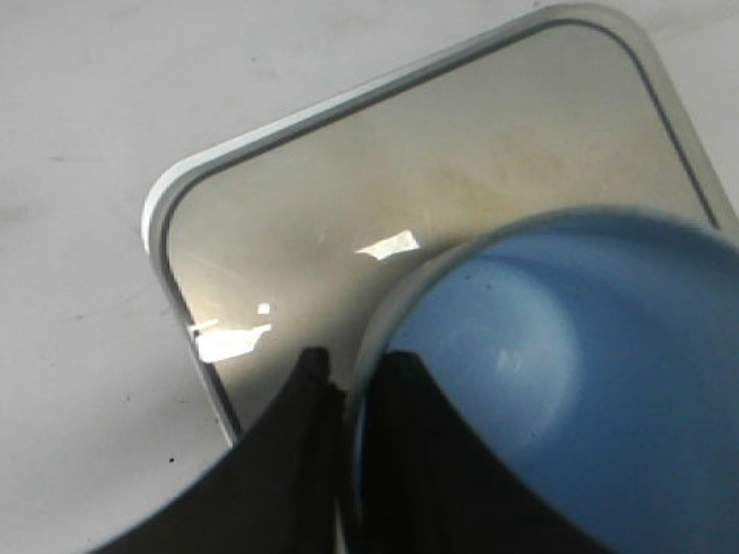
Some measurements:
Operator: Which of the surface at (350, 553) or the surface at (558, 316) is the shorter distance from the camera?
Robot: the surface at (350, 553)
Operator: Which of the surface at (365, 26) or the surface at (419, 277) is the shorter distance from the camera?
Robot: the surface at (419, 277)
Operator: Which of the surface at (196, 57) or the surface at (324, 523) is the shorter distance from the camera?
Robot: the surface at (324, 523)
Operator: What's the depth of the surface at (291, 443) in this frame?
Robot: about 3.6 inches
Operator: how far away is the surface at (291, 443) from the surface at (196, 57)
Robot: about 6.5 inches
